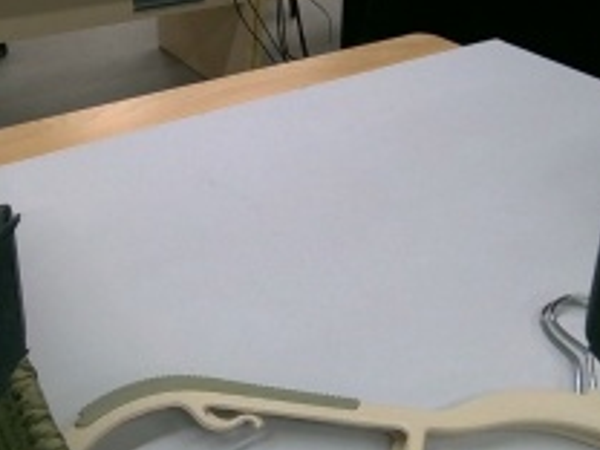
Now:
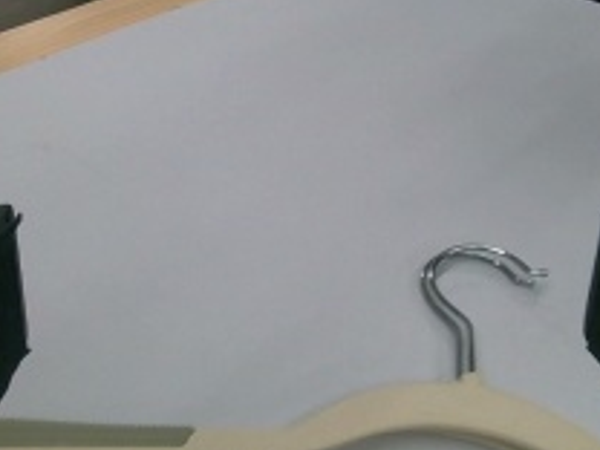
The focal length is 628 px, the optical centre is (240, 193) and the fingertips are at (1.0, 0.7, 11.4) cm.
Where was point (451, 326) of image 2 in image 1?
[570, 356]
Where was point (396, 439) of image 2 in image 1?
[530, 435]
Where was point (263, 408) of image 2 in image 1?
[416, 394]
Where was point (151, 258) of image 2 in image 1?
[309, 276]
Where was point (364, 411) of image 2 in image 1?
[503, 405]
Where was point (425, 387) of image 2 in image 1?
[553, 394]
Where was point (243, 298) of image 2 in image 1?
[390, 313]
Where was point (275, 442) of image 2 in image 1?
[430, 418]
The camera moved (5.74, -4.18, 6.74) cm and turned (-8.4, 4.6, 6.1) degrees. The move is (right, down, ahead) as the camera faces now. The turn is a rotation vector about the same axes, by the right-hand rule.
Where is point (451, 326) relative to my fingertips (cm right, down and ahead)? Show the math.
In image 1: (570, 356)
Lens distortion: small
Corrected for the turn = (570, 356) rotated by (8.4, -4.6, -6.1) degrees = (511, 226)
Parallax in y = 226 - 326 = -100 px
Pixels from centre = 226 - 193 = 33 px
Depth = (focal length * move down - pixels from centre * move ahead) / parallax = (628 * (-4.18) - 33 * 6.74) / (-100) = (-2625.04 - 222.42) / (-100) = -2847.46 / (-100) = 28.5 cm
Right of the camera = (x - centre x) * depth / focal length = (451 - 240) * 28.5 / 628 = 9.6 cm
Down from the camera = (y - centre y) * depth / focal length = (326 - 193) * 28.5 / 628 = 6.0 cm
From the fingertips = (right, down, depth) - fingertips = (9.6, 6.0, 28.5) - (1.0, 0.7, 11.4) = (8.6, 5.3, 17.1) cm
Between the fingers? no
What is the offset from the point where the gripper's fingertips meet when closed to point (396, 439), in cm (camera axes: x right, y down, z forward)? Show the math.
In image 1: (530, 435)
Lens distortion: small
Corrected for the turn = (530, 435) rotated by (8.4, -4.6, -6.1) degrees = (478, 302)
Parallax in y = 302 - 439 = -137 px
Pixels from centre = 302 - 193 = 109 px
Depth = (focal length * move down - pixels from centre * move ahead) / parallax = (628 * (-4.18) - 109 * 6.74) / (-137) = (-2625.04 - 734.66) / (-137) = -3359.7 / (-137) = 24.5 cm
Right of the camera = (x - centre x) * depth / focal length = (396 - 240) * 24.5 / 628 = 6.1 cm
Down from the camera = (y - centre y) * depth / focal length = (439 - 193) * 24.5 / 628 = 9.6 cm
From the fingertips = (right, down, depth) - fingertips = (6.1, 9.6, 24.5) - (1.0, 0.7, 11.4) = (5.1, 8.9, 13.1) cm
Between the fingers? no
